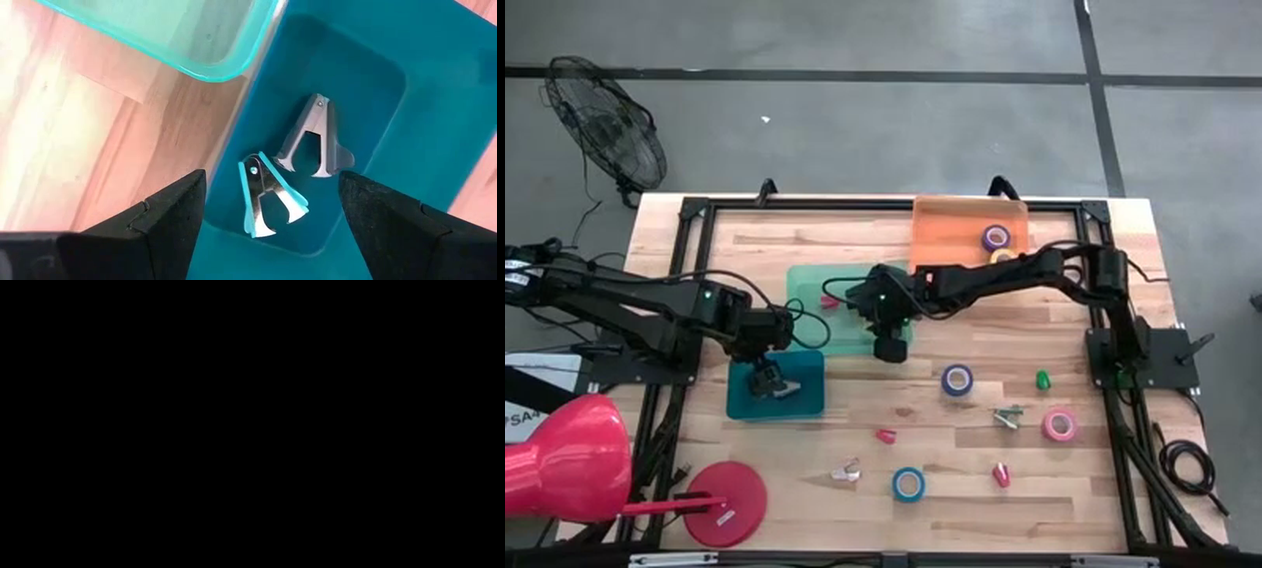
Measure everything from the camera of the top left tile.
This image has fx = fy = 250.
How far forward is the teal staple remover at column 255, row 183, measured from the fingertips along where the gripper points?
Around 5.7 cm.
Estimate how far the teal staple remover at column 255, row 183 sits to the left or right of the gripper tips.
Left by 0.7 cm.
